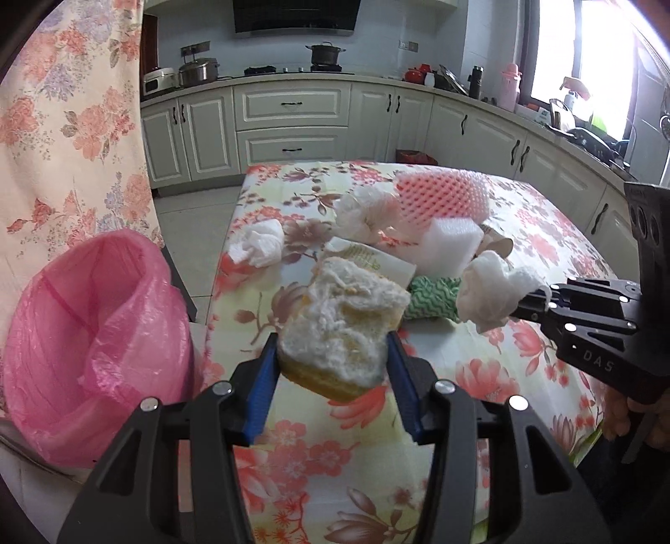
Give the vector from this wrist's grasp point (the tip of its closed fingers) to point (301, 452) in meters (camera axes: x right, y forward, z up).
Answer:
(-0.024, 0.027, -0.096)

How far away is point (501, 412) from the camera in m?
0.064

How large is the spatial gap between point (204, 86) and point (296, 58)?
0.797 m

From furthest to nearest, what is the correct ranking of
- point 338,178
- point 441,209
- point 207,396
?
point 338,178 → point 441,209 → point 207,396

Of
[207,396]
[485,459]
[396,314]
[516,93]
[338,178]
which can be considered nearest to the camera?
[207,396]

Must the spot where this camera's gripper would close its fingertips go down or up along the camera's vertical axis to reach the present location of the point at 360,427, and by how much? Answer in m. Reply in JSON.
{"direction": "down", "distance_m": 0.082}

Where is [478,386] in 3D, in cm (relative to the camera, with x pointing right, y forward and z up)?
(13.3, 19.5, -10.2)

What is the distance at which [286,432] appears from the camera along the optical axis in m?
0.168

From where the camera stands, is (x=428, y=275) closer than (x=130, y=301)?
No

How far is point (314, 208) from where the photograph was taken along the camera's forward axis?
14.96 inches

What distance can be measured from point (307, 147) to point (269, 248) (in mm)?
1578

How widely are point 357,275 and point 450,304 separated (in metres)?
0.139

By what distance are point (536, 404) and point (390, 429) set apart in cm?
15.9

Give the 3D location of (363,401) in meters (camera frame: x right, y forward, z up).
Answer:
(0.024, 0.189, -0.101)

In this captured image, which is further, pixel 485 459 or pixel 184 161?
pixel 184 161

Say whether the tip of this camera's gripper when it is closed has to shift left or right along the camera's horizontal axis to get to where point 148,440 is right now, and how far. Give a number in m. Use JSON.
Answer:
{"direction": "left", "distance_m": 0.052}

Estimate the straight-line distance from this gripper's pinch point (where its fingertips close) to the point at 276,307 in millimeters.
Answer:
131

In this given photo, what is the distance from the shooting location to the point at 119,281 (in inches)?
9.36

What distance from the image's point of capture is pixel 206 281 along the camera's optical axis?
1079 millimetres

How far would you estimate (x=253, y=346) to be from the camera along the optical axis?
0.218 m

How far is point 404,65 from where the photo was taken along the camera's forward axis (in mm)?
1591

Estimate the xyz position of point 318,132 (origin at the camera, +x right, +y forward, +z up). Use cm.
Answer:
(-10.2, 151.9, 94.9)

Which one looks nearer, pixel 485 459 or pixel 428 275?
pixel 485 459

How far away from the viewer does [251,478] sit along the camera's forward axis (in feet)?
0.454

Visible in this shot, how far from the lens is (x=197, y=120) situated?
1290 millimetres

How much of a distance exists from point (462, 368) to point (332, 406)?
0.406 ft

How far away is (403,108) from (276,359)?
184.7 centimetres
